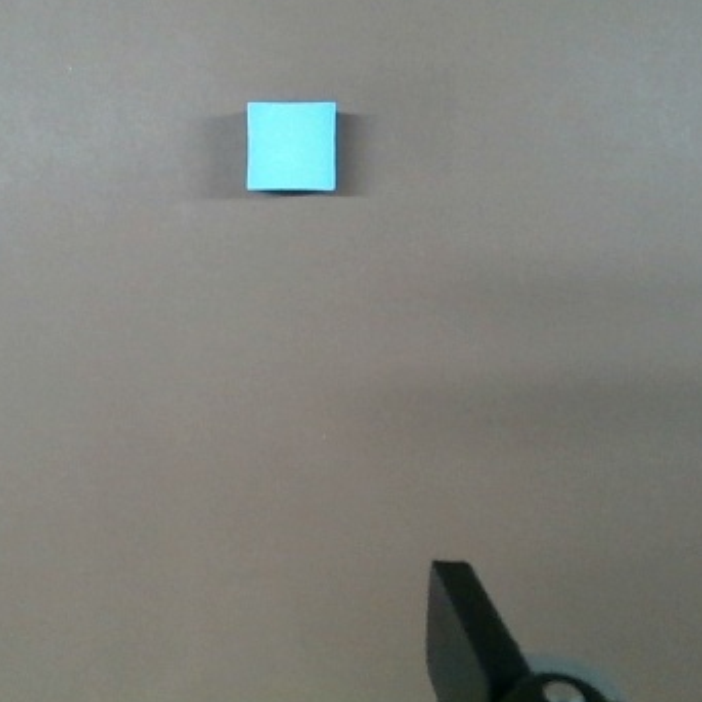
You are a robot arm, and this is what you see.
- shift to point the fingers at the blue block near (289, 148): right by 1.6 inches / up by 5.3 inches
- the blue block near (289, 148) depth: 21.4 inches
